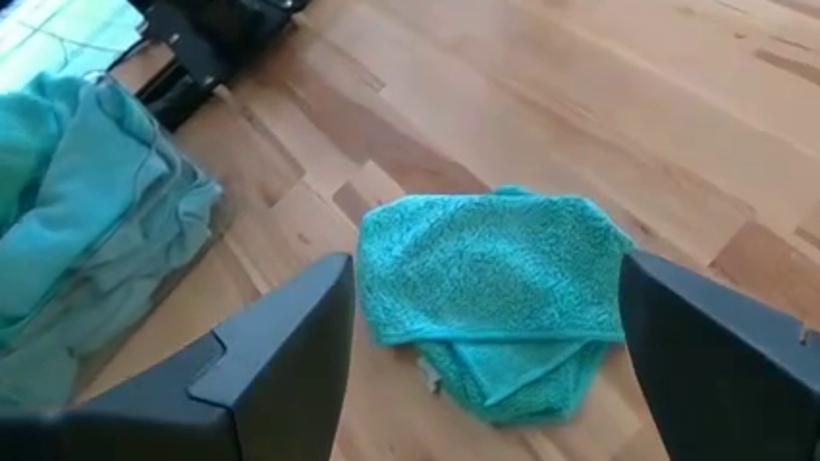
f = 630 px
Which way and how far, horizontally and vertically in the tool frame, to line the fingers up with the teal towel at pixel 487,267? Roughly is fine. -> Move the gripper 1 inch right and 5 inches down.
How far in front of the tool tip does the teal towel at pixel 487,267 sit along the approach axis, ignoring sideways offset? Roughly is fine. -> Around 10 inches forward.
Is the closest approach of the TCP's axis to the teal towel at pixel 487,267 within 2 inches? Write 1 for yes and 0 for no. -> 0
